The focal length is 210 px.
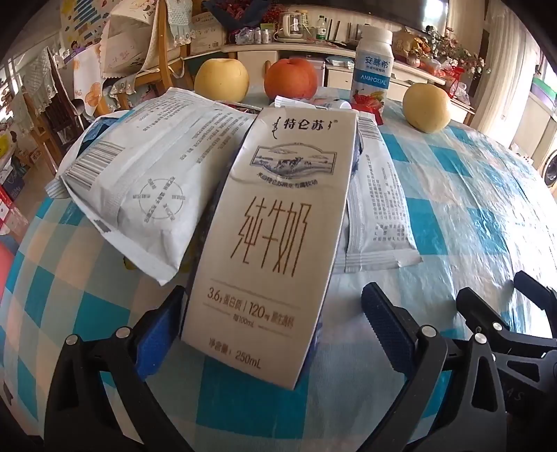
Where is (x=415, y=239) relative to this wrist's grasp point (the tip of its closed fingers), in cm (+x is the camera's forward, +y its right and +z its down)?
(0.3, 10.4, -2.6)

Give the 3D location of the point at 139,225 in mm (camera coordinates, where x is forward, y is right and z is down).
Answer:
(77, -57, -1)

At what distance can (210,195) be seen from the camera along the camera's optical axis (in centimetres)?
10.0

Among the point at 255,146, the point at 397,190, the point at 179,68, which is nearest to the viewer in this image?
the point at 255,146

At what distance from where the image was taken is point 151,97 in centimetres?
135.9

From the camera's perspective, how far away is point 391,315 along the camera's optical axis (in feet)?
0.254

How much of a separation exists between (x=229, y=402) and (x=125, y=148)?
0.142 metres

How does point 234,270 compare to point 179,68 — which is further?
point 179,68

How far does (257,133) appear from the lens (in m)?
0.100

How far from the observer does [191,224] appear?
89mm

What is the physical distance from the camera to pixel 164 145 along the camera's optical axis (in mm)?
98

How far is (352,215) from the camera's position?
0.119 metres

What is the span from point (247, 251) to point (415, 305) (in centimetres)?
10.9

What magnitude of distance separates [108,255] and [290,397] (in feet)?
0.523

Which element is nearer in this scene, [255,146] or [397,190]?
[255,146]

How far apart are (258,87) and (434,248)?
1.178 feet

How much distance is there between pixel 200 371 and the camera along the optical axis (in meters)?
0.089

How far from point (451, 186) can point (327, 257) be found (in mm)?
205

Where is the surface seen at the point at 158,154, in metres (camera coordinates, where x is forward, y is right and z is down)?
(0.093, -0.060, -0.038)

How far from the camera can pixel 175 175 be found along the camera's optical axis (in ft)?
0.301

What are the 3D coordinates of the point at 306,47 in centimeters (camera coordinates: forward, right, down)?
(89.7, 17.9, -104.1)

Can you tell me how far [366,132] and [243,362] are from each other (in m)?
0.167

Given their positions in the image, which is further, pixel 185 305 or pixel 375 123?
pixel 375 123

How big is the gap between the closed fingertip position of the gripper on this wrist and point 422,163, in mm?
205

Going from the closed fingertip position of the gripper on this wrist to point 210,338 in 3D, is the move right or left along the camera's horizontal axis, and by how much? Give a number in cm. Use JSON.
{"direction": "left", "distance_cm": 2.6}

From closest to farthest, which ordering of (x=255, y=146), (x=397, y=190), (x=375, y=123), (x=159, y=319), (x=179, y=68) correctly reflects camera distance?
1. (x=159, y=319)
2. (x=255, y=146)
3. (x=397, y=190)
4. (x=375, y=123)
5. (x=179, y=68)

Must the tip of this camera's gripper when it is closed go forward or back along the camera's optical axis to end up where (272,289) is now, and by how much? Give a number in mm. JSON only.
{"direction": "back", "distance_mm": 55}
